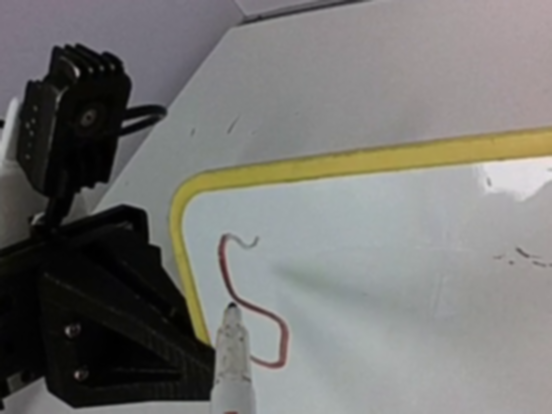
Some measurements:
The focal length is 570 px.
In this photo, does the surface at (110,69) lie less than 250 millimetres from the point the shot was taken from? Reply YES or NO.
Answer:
YES
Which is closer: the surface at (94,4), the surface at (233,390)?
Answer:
The surface at (233,390)
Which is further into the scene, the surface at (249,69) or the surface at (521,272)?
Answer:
The surface at (249,69)
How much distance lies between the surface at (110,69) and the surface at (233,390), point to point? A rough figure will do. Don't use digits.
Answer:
One hundred twenty-five millimetres
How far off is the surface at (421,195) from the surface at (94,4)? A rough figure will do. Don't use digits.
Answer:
Six hundred thirty-four millimetres
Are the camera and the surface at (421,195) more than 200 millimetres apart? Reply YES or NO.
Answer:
NO
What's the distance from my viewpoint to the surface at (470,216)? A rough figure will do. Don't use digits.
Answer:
One hundred twenty millimetres
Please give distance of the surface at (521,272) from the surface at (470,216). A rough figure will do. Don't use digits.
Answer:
Seventeen millimetres
